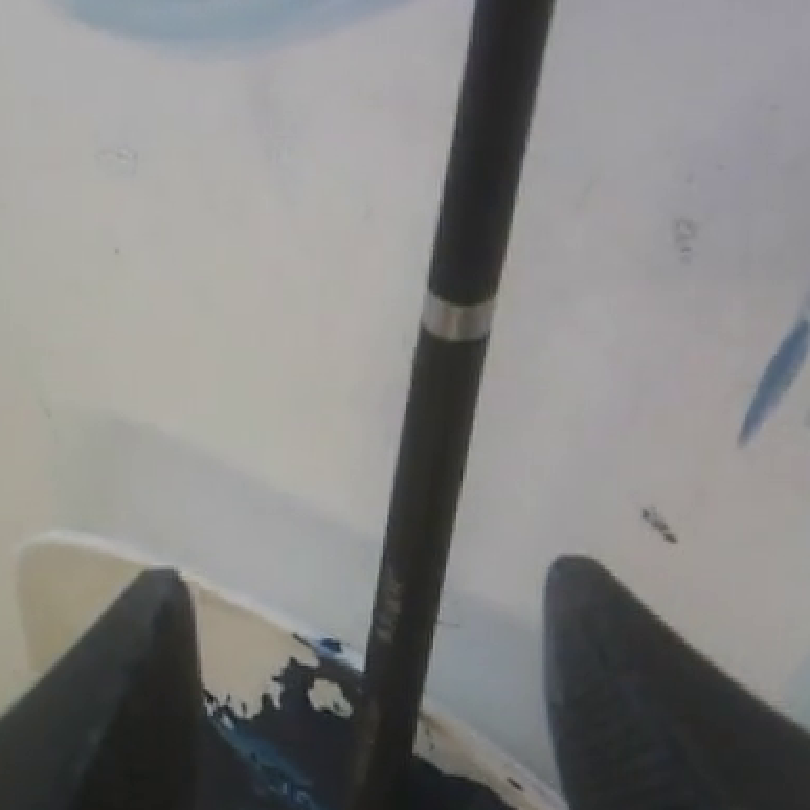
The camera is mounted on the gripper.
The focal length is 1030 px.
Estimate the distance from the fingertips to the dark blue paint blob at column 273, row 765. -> Approximately 161 mm.
